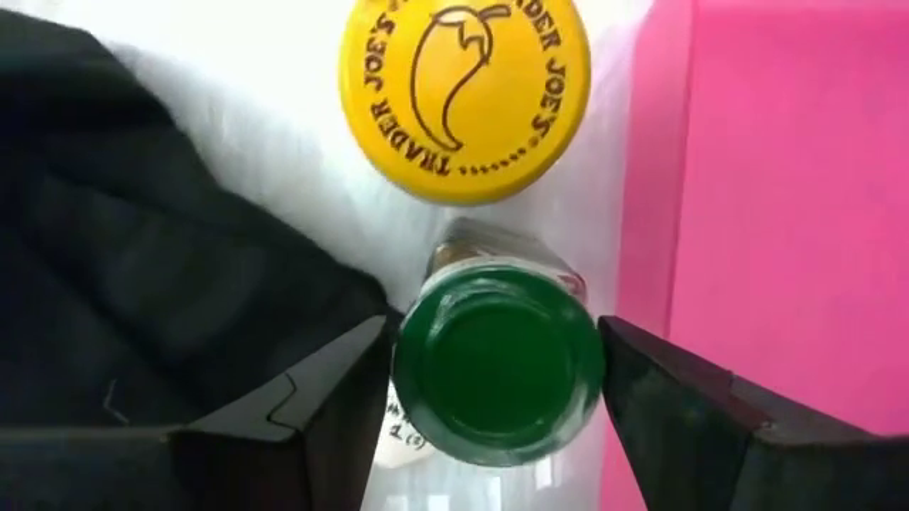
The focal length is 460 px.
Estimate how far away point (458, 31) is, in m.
0.088
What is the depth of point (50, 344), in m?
0.168
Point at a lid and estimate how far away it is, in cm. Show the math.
Pixel: (465, 70)
Edge pixels: (344, 102), (585, 102)
Size in pixels = 585 - 344 = 241 px
Actual size ≈ 4.8 cm
Distance = focal length * actual size / size in pixels = 460 * 4.8 / 241 = 9.2 cm
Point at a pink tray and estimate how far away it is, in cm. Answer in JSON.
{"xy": [764, 270], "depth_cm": 21.3}
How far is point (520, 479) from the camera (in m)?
0.241
